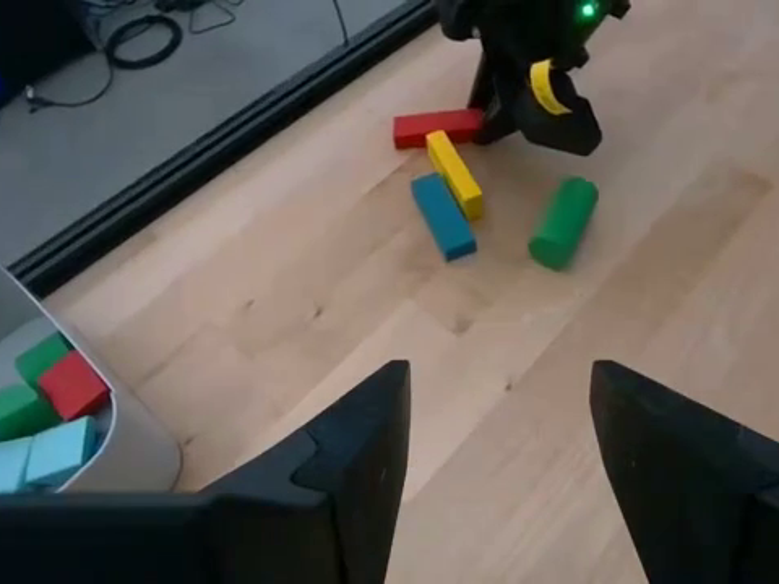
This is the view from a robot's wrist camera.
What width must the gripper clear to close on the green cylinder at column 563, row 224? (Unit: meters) 0.028 meters or so.
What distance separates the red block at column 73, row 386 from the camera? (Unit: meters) Approximately 0.315 meters.
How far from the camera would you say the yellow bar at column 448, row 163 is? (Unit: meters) That's 0.394 meters.
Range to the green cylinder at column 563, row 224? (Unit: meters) About 0.351 meters.
